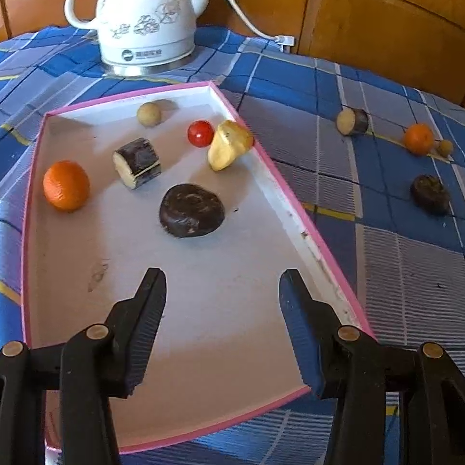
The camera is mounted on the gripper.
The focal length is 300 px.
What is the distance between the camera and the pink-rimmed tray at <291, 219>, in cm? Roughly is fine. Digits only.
21

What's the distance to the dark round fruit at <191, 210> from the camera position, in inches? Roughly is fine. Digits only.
8

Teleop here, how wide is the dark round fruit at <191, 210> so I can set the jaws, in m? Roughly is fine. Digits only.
0.05

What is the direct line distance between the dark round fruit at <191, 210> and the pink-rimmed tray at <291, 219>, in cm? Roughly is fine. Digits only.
7

